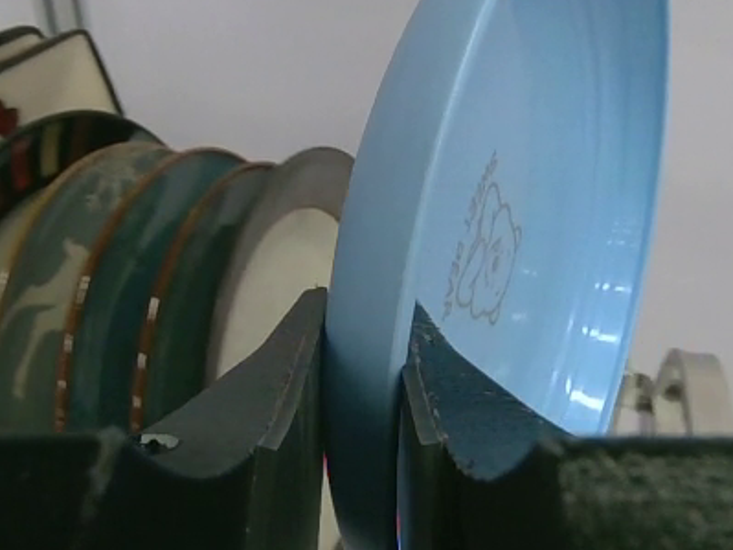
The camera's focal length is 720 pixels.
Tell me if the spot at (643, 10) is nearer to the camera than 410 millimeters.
Yes.
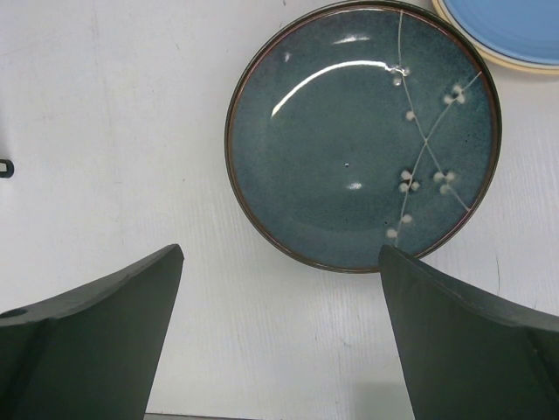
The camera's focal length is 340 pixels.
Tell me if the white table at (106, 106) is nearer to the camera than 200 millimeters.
No.
